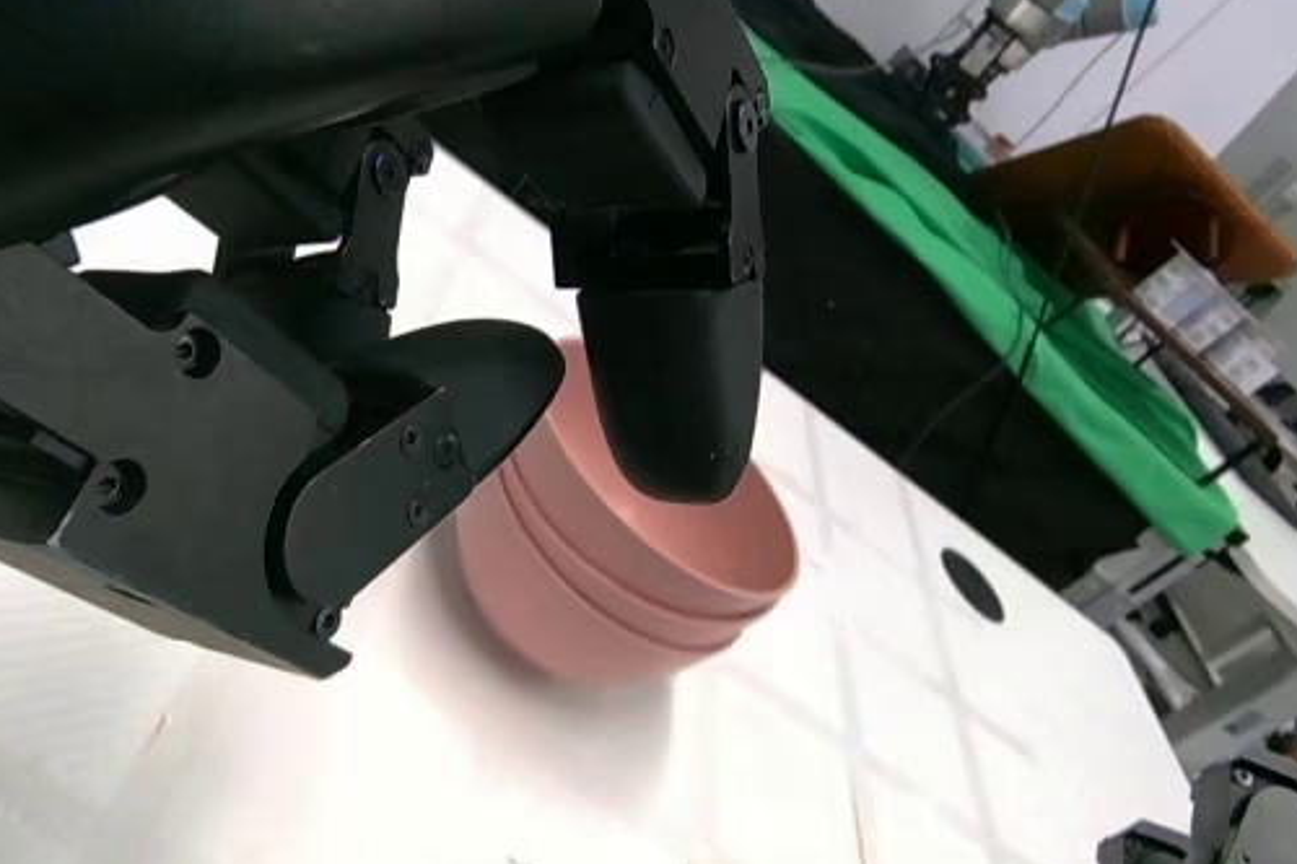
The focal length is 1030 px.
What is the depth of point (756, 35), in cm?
106.4
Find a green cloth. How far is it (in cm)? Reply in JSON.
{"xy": [945, 276], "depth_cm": 93.1}
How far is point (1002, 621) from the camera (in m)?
0.680
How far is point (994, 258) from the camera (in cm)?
106.3
